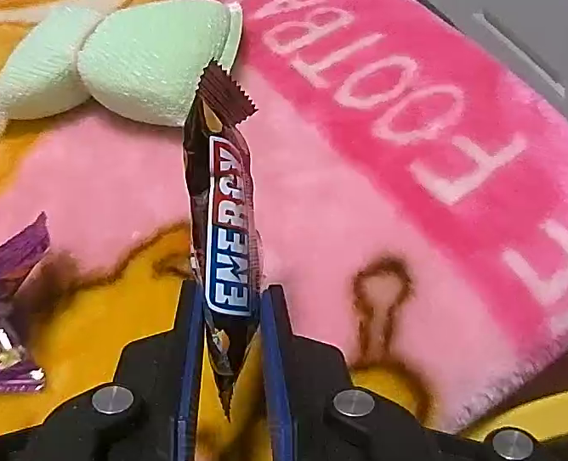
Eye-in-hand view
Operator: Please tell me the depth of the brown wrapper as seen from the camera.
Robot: ~13 centimetres
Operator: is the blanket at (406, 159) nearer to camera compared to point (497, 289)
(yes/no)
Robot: No
